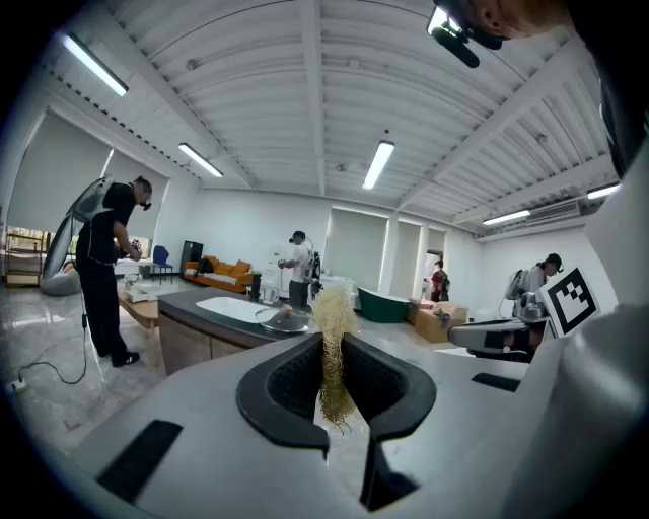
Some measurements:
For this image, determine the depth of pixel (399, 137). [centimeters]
Roughly 169.3 cm.
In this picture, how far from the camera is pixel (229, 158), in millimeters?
Somewhere near 2470 mm.
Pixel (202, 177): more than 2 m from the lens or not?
Yes.
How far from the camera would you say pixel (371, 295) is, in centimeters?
Roughly 311.5 cm from the viewpoint.
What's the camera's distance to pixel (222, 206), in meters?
Maybe 3.680 m.
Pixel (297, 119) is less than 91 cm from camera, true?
No.
